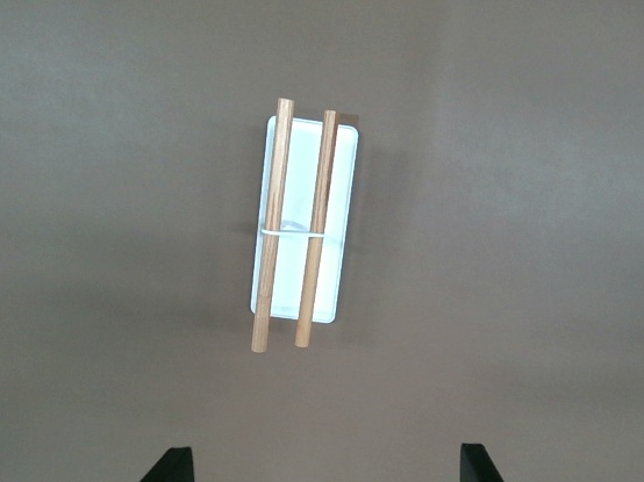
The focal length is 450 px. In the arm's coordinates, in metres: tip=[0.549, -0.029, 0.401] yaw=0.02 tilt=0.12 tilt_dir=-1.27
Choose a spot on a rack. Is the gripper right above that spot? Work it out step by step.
Rack: at (298, 232)
Spot straight below the gripper: (338, 269)
Offset right in the image ≈ -0.037 m
Offset up in the image ≈ 0.055 m
Image right, in the arm's axes = (cos(yaw), sin(yaw)) = (cos(0.02), sin(0.02)) = (1.000, 0.020)
Image up, in the arm's axes = (-sin(yaw), cos(yaw)) = (-0.020, 1.000)
Move = offset right × image right + offset up × image up = -0.037 × (1.000, 0.020) + 0.055 × (-0.020, 1.000) = (-0.038, 0.054) m
Goal = tip + move = (0.549, -0.029) + (-0.038, 0.054) = (0.511, 0.025) m
Distance to move = √((-0.038)² + 0.054²) = 0.066 m
Lined up (within 0.02 m)? 0.066 ≥ 0.02, so no
